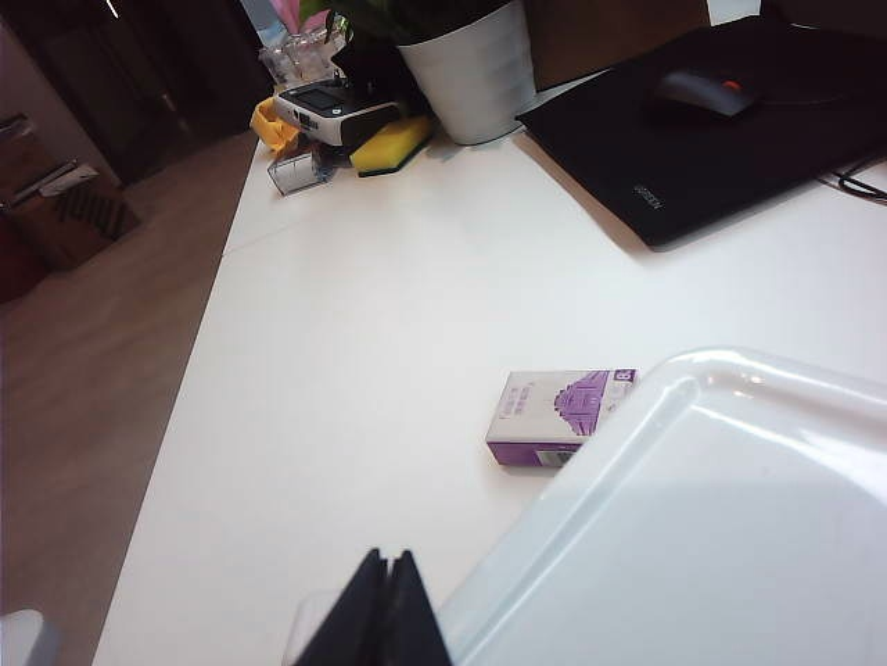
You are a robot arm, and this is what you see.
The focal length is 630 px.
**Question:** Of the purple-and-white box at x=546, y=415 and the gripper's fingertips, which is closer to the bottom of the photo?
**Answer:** the gripper's fingertips

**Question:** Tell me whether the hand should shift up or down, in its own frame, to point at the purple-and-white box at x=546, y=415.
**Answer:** down

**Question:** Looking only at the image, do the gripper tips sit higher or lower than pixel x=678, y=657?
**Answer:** higher

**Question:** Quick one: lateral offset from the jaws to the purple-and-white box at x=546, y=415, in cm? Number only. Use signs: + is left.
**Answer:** -5.6

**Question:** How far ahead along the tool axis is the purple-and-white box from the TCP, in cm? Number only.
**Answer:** 20.3

